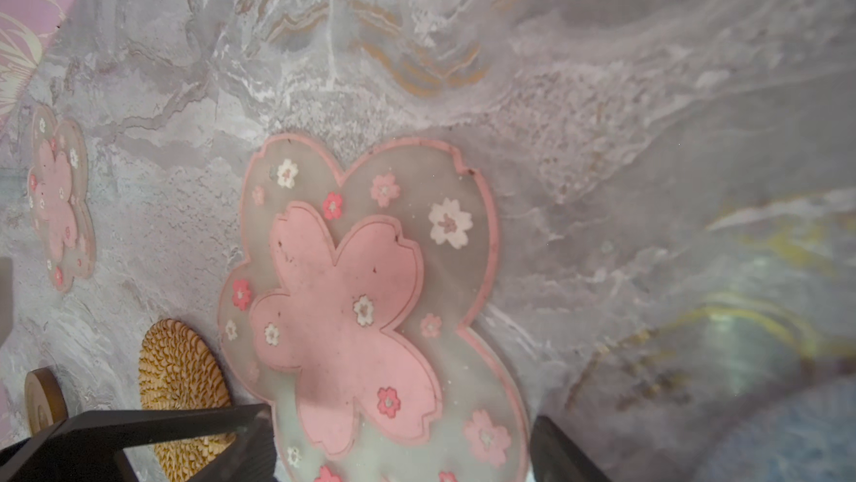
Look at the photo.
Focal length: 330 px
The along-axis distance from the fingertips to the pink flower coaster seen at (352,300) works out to 4 centimeters.
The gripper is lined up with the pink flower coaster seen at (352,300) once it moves 2 centimeters to the left and 1 centimeter up.
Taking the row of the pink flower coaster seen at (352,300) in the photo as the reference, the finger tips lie below it.
